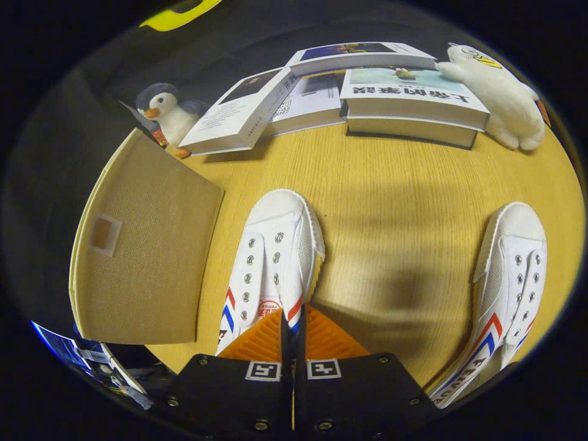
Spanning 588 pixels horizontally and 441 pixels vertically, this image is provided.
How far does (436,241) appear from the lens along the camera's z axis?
0.153 m

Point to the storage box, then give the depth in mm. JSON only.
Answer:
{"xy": [147, 245], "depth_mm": 172}

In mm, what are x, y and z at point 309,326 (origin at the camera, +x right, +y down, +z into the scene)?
(10, 74, 107)

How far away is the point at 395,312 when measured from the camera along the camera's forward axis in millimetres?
143

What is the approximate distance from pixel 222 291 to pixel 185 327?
82 mm

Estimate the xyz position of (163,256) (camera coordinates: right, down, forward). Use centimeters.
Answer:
(-14.8, 4.6, 19.1)

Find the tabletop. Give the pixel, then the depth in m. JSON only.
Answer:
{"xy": [398, 184], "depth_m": 0.193}

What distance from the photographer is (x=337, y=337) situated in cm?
9.2

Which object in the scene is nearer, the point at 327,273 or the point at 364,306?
the point at 364,306

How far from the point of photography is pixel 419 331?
0.408ft

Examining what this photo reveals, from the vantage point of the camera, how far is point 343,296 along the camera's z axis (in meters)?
0.170

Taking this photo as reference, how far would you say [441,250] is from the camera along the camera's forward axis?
0.147m

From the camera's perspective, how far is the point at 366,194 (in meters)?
0.203

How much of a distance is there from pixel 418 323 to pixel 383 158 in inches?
8.09

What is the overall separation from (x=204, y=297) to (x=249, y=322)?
13.4 centimetres

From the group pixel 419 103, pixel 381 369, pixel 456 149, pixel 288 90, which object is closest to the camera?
pixel 381 369

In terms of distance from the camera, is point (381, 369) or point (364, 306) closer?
point (381, 369)

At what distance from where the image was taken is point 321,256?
0.507ft

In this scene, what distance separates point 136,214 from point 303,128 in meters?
0.264
